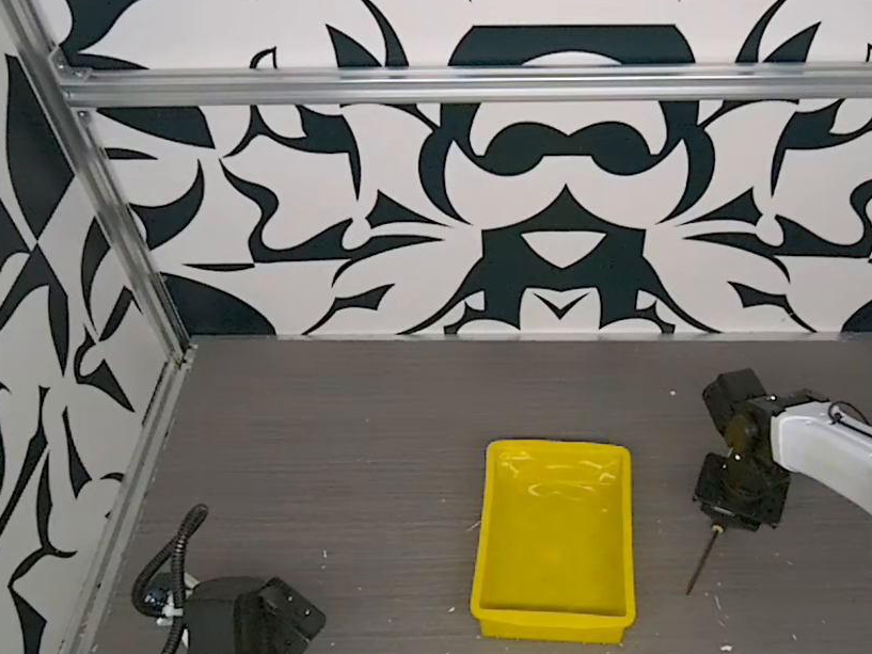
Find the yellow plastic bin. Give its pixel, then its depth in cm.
(552, 562), 99.2 cm
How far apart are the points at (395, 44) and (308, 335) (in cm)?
48.9
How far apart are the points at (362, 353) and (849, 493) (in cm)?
78.7
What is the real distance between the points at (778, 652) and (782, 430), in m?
0.311
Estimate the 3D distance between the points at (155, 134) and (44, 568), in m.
0.545
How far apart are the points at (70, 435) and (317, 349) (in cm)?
37.5
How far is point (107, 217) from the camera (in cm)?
107.9
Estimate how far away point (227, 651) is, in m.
0.624
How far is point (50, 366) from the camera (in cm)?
98.3
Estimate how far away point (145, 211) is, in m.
1.112
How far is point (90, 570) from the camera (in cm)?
105.0
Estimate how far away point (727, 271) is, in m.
1.188
